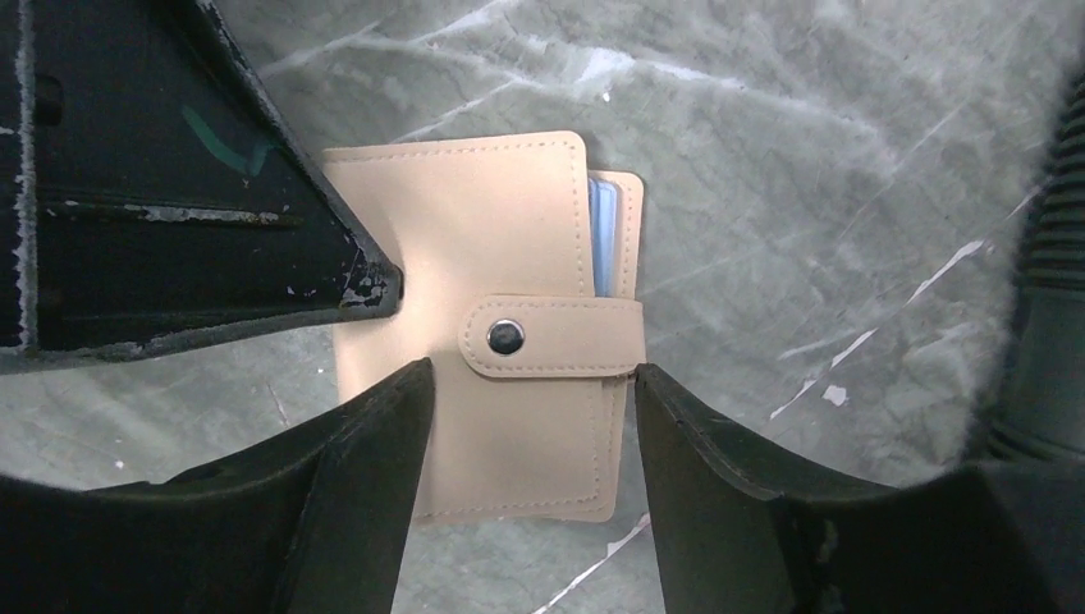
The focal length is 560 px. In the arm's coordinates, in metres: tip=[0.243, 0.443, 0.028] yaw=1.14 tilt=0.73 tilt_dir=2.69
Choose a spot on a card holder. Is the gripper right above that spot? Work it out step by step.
Card holder: at (468, 205)
Where the gripper would land: (531, 374)
Error right in the image ~ -0.016 m
Error up in the image ~ 0.045 m
Image right, in the arm's axes = (cos(yaw), sin(yaw)) = (cos(1.14), sin(1.14)) = (0.418, 0.909)
Image up, in the arm's axes = (-sin(yaw), cos(yaw)) = (-0.909, 0.418)
Move = error right * image right + error up * image up = -0.016 * (0.418, 0.909) + 0.045 * (-0.909, 0.418) = (-0.048, 0.004) m
Goal = tip + move = (0.243, 0.443) + (-0.048, 0.004) = (0.195, 0.447) m
Length of the move = sqrt((-0.048)**2 + 0.004**2) = 0.048 m
Lined up (within 0.02 m)? 0.048 >= 0.02, so no
